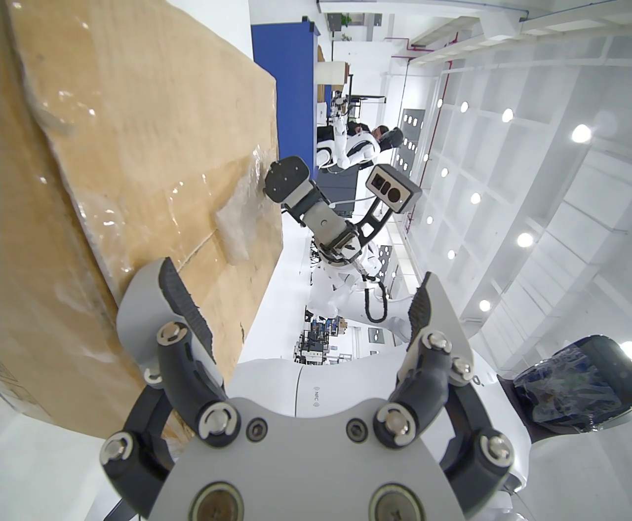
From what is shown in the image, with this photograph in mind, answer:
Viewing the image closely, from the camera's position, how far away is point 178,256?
12.2 centimetres

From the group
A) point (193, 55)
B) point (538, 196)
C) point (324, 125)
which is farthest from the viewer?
point (538, 196)

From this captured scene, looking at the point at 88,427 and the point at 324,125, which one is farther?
the point at 324,125

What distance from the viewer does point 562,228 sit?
12.674 ft

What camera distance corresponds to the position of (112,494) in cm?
24.3

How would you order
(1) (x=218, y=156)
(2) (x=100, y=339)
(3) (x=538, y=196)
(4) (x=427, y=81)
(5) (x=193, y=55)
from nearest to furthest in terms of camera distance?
(2) (x=100, y=339), (5) (x=193, y=55), (1) (x=218, y=156), (3) (x=538, y=196), (4) (x=427, y=81)

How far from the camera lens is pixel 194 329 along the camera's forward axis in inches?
3.36

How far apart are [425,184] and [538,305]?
4553mm

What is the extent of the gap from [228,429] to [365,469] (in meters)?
0.033

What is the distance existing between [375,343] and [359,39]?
8.626 meters

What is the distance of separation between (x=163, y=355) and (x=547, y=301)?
6032mm

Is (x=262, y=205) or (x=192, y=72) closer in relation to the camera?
(x=192, y=72)

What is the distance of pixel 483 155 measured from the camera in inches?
205.36

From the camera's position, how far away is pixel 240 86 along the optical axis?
18.7cm

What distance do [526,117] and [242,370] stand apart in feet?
21.550

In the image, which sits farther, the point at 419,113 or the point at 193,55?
the point at 419,113

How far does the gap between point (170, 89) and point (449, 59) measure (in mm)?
8636

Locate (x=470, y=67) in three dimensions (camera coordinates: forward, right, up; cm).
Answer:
(542.6, 405.0, 493.3)

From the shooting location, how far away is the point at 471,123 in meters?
5.478

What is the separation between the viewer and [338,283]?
44.1cm

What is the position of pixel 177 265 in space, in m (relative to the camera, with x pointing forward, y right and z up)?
(0.122, -0.067, 0.000)

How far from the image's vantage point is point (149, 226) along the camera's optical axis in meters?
0.099

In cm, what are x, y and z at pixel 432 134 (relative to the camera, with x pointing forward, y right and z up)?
(697.0, 380.2, 398.3)
